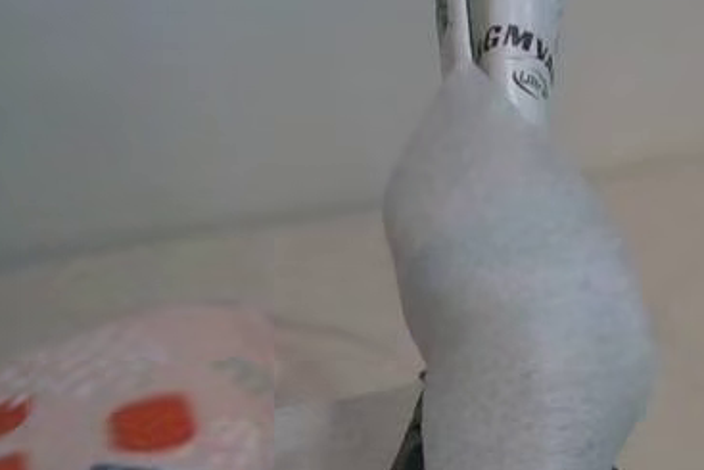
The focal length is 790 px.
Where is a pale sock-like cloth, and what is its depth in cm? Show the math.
Pixel: (522, 309)
Endpoints: (424, 437), (640, 415)
Size in pixels = √((640 - 424)² + (437 - 415)²) = 217 px
Actual size ≈ 1.9 cm
Distance from the camera = focal length × actual size / size in pixels = 790 × 1.9 / 217 = 6.9 cm
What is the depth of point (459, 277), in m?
0.079
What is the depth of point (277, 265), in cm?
93.6
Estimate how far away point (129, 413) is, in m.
0.534
